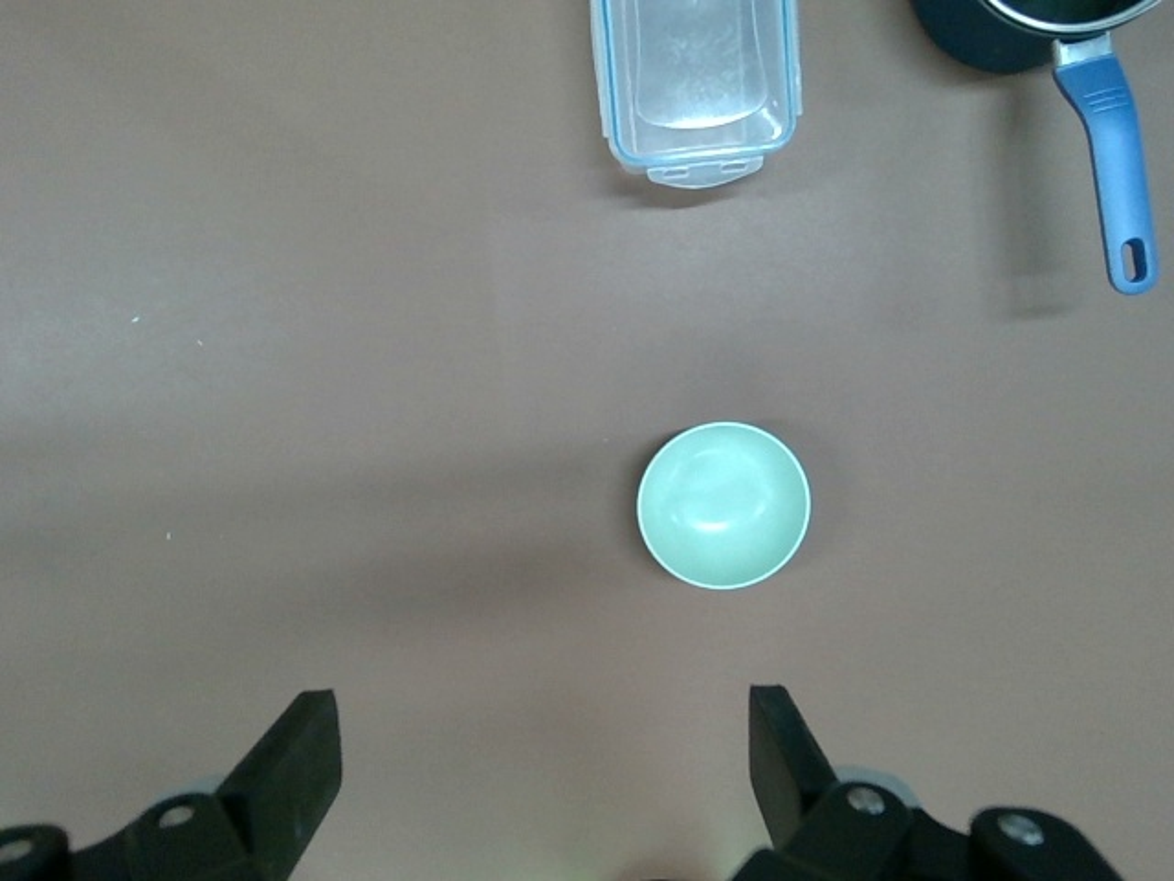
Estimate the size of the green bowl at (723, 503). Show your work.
Real span ≈ 13.9 cm
Opposite edges: (637, 505), (809, 505)
Apparent span = 809 - 637 = 172 px
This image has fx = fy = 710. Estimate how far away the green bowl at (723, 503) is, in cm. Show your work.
Depth = focal length * real span / apparent span = 710 * 13.9 / 172 = 57.4 cm
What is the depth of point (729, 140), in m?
0.502
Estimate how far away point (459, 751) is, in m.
0.655
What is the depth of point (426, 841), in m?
0.672
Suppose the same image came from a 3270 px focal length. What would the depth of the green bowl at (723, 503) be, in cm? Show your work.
Depth = focal length * real span / apparent span = 3270 * 13.9 / 172 = 264.3 cm
